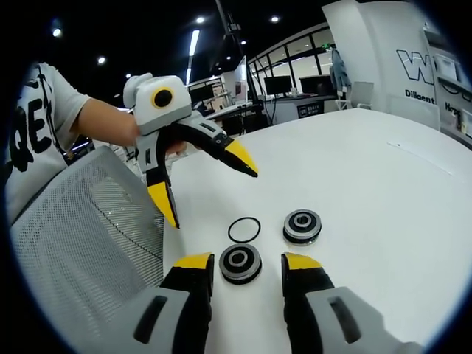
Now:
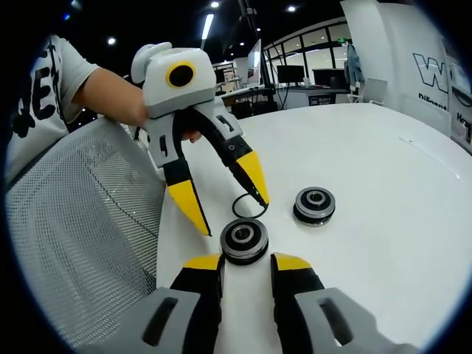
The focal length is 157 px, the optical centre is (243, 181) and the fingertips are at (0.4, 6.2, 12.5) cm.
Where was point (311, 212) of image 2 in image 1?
[299, 234]
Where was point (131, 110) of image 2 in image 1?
[124, 132]
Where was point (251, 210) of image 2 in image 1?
[244, 234]
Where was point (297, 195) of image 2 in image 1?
[286, 219]
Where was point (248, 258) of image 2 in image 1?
[244, 279]
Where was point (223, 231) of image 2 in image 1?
[221, 256]
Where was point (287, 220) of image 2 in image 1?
[278, 242]
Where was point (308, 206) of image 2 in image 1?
[296, 228]
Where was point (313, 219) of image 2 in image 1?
[302, 240]
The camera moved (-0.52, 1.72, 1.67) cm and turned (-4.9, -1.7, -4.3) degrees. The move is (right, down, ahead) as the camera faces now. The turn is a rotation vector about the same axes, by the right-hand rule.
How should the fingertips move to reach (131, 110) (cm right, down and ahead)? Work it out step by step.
Same point in image 1: (124, 132)
Lens distortion: too large to triangulate
Depth ≈ 16.3 cm
Right of the camera ≈ -15.8 cm
Down from the camera ≈ -10.1 cm
From the fingertips = (right, down, depth) - fingertips = (-15.8, -10.1, 16.3) - (0.4, 6.2, 12.5) = (-16.2, -16.3, 3.8) cm
Between the fingers? no
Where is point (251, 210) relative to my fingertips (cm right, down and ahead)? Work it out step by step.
Same point in image 1: (244, 234)
Lens distortion: too large to triangulate
Depth ≈ 17.6 cm
Right of the camera = (x - centre x) × depth / focal length = (251 - 243) × 17.6 / 157 = 0.9 cm
Down from the camera = (y - centre y) × depth / focal length = (210 - 181) × 17.6 / 157 = 3.3 cm
From the fingertips = (right, down, depth) - fingertips = (0.9, 3.3, 17.6) - (0.4, 6.2, 12.5) = (0.5, -2.9, 5.1) cm
Between the fingers? no
